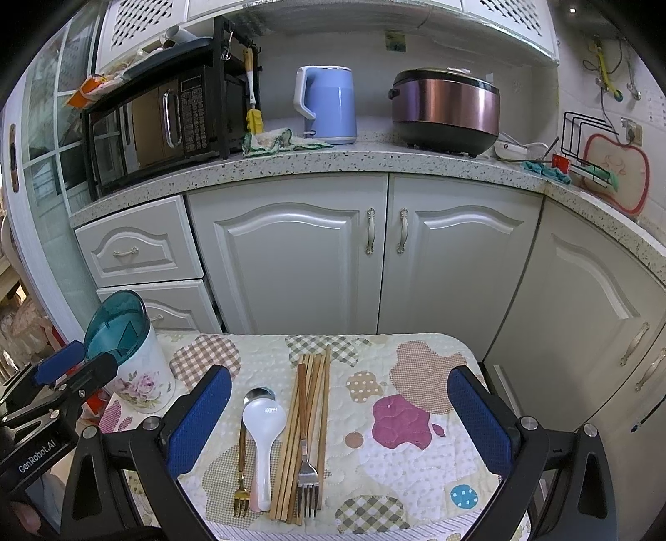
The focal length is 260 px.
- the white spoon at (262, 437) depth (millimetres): 258
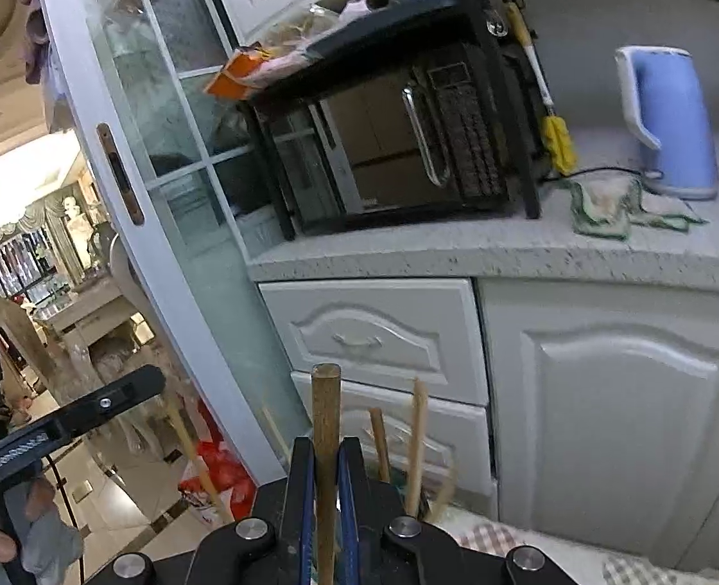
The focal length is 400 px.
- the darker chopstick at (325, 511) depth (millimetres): 111
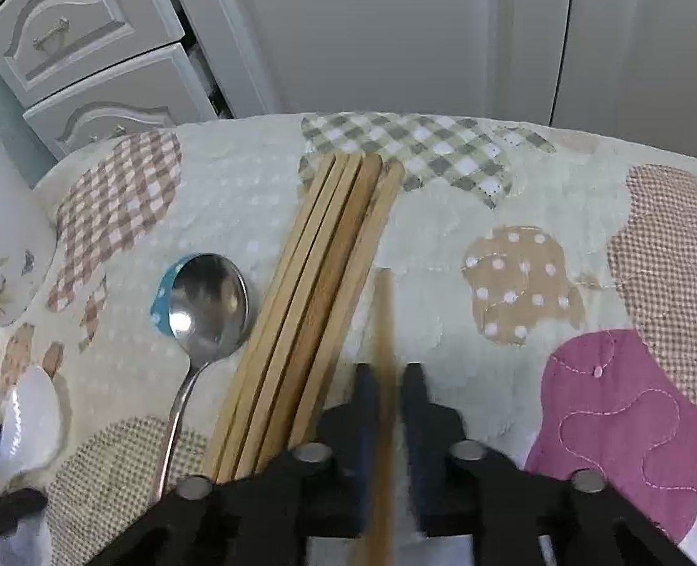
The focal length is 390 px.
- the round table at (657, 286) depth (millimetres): 117
